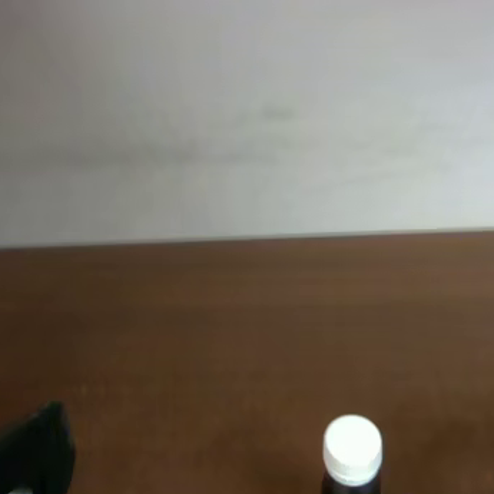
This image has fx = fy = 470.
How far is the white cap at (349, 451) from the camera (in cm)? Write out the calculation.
Physical size ~ 2.8 cm
Opposite edges: (324, 451), (381, 451)
Size in pixels = 381 - 324 = 57 px
Depth = focal length * physical size / size in pixels = 470 * 2.8 / 57 = 23.1 cm
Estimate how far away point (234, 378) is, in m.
0.431
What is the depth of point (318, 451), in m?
0.359
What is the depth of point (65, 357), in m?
0.469
